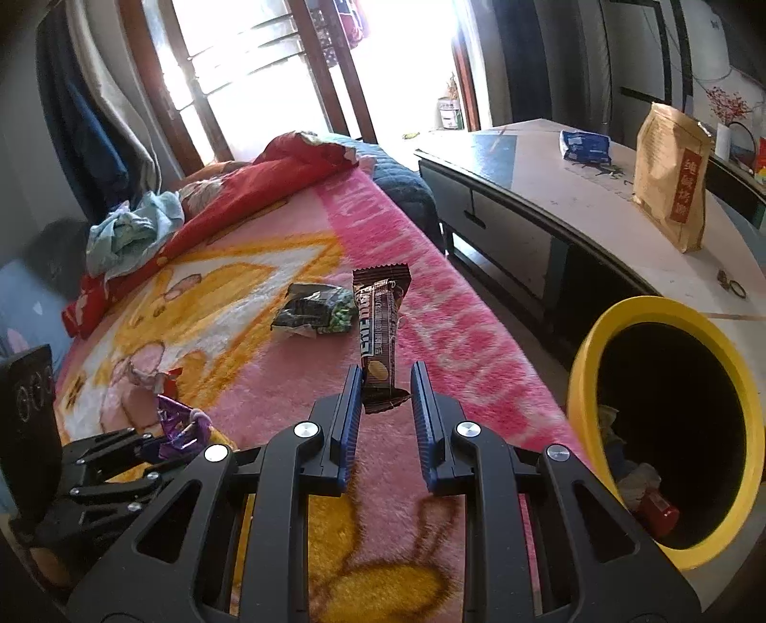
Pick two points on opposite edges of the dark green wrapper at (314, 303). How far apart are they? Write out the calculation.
True size ≈ 4.1 cm
Endpoints: (313, 332), (316, 283)
Size in the image = √((316 - 313)² + (332 - 283)²) = 49 px
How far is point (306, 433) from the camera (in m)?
0.078
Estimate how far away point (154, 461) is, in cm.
13.5
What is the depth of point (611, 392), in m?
0.285
